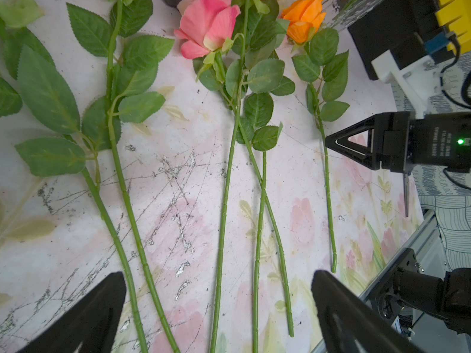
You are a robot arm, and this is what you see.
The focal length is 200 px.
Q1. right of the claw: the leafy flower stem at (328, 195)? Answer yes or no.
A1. Yes.

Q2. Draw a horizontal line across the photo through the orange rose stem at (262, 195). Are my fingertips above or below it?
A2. Below.

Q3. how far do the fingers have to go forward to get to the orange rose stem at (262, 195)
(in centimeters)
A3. 16.1 centimeters.

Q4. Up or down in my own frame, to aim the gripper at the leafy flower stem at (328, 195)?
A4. Down.

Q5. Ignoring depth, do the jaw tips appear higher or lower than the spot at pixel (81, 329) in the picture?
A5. Higher.

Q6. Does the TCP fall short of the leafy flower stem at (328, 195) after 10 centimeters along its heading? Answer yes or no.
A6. Yes.

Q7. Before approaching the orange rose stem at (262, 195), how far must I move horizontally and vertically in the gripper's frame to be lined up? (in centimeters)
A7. 5.9 centimeters right and 6.2 centimeters down.

